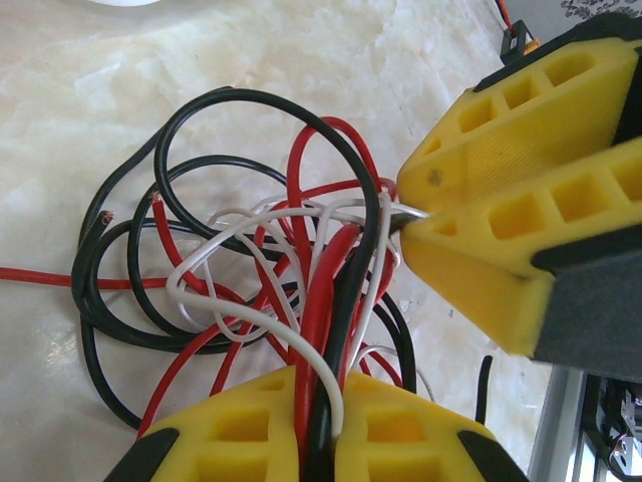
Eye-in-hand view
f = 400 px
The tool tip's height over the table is 2.4 inches.
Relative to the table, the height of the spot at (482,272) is 3.8 inches.
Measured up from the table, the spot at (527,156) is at 4.0 inches.
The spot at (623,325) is 4.5 inches above the table.
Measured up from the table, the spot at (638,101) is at 4.9 inches.
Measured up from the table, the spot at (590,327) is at 4.4 inches.
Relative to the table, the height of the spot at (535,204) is 4.3 inches.
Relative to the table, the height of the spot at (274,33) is 0.0 inches.
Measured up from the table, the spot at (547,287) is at 4.3 inches.
